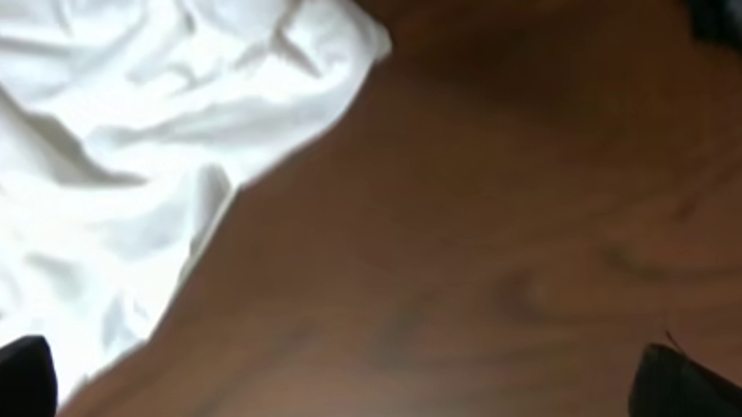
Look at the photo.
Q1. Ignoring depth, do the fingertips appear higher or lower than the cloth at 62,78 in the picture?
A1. Lower

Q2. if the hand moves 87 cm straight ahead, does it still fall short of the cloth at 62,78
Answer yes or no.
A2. No

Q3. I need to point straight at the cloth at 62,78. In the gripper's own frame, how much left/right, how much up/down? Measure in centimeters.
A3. Left: 22.5 cm and down: 5.3 cm

